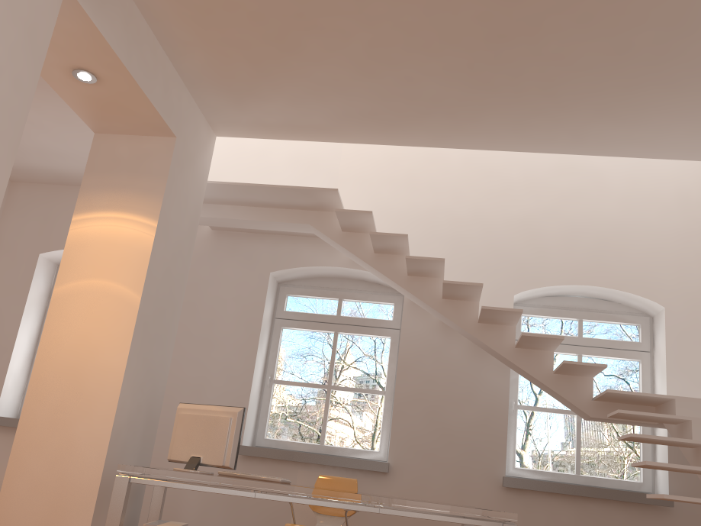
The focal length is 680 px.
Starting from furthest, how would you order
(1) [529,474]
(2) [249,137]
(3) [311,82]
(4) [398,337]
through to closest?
(4) [398,337] → (1) [529,474] → (2) [249,137] → (3) [311,82]

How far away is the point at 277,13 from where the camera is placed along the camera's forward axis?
13.2 ft

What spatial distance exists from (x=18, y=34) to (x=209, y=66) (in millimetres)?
1704

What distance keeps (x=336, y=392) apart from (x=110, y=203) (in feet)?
13.9

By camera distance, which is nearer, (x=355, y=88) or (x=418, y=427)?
(x=355, y=88)

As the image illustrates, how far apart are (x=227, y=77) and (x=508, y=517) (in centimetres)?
338

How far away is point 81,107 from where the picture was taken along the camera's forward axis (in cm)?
459

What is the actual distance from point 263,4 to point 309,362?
5.12 m

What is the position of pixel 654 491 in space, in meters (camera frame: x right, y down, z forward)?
(2.62, 1.96, 5.80)

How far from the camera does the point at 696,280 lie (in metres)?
5.99

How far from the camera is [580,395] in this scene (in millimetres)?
5150

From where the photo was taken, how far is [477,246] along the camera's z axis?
20.8ft

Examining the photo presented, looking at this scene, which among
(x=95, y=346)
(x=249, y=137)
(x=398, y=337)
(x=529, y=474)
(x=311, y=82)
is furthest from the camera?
(x=398, y=337)

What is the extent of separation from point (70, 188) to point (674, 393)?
612 cm

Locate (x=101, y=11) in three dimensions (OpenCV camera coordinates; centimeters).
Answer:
(-137, -139, 374)

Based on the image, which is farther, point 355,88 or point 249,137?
point 249,137

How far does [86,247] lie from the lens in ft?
15.2

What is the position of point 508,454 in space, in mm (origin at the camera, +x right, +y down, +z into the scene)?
(1410, 1709, 6019)

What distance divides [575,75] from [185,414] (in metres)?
3.27

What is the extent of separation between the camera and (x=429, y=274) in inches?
217

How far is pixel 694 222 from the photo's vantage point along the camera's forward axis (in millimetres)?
6163

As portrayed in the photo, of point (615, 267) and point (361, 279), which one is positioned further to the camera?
point (361, 279)

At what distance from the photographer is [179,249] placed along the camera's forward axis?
16.6 ft
